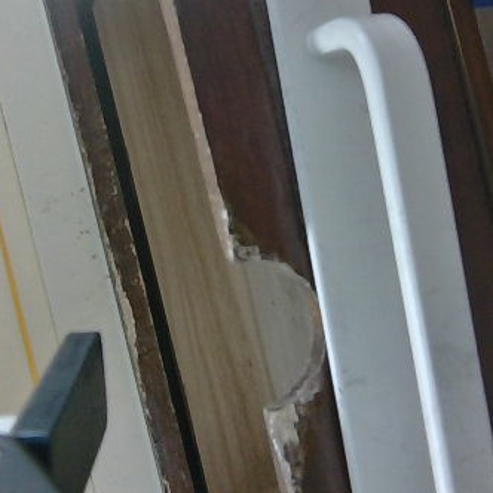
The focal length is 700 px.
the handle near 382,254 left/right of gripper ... right
